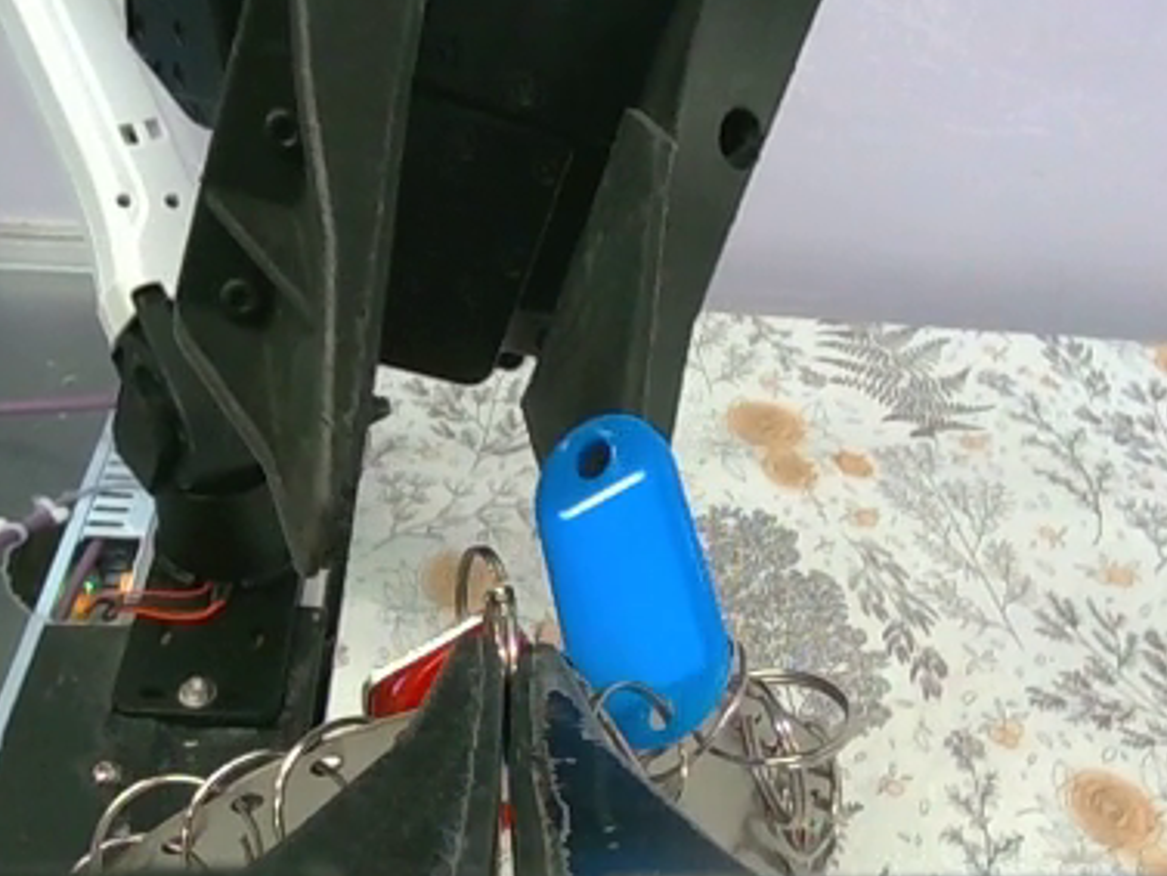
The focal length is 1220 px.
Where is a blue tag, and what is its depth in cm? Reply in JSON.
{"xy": [617, 537], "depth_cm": 15.5}
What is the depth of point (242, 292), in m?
0.209
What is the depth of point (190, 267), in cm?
21.0
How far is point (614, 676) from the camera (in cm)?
15.3
